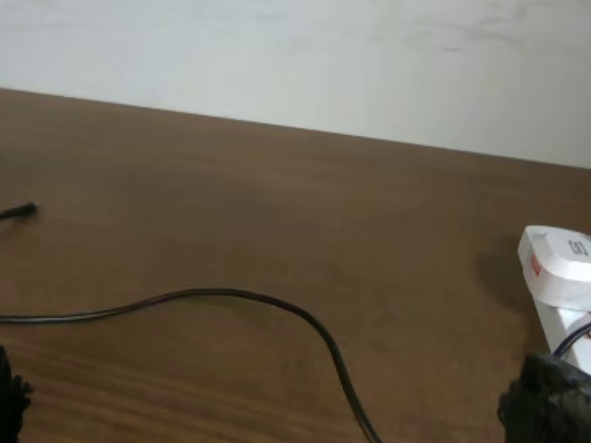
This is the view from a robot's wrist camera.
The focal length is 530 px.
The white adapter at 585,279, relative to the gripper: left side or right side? right
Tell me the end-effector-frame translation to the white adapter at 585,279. 196 millimetres right, 121 millimetres down and 201 millimetres forward.
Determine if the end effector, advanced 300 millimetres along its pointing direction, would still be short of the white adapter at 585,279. No.
